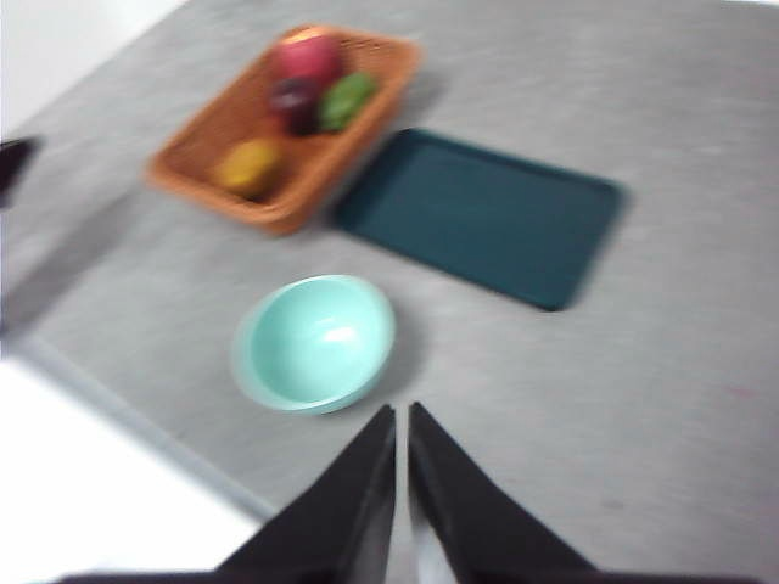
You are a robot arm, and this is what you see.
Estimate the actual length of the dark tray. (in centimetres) About 26.0 cm, I think.
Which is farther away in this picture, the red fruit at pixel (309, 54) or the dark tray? The red fruit, it's more distant.
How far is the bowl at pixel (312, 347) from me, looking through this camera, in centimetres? Somewhere near 48.4 cm.
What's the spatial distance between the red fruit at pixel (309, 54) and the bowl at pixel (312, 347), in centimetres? Just about 35.7 cm.
